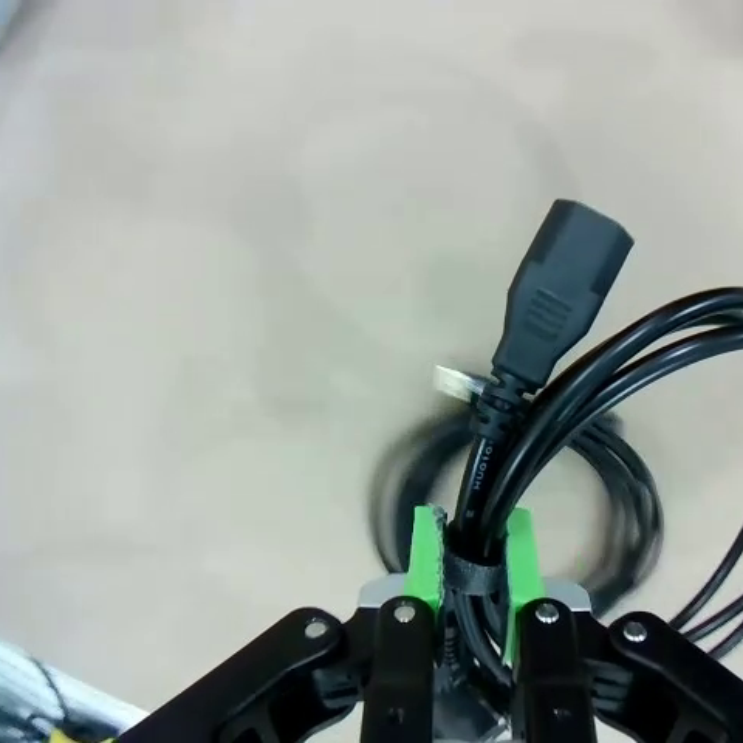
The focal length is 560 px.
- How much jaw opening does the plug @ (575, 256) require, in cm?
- Approx. 2.0 centimeters
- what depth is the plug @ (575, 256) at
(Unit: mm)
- Approx. 119 millimeters
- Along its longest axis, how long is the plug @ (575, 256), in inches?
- Approx. 1.6 inches
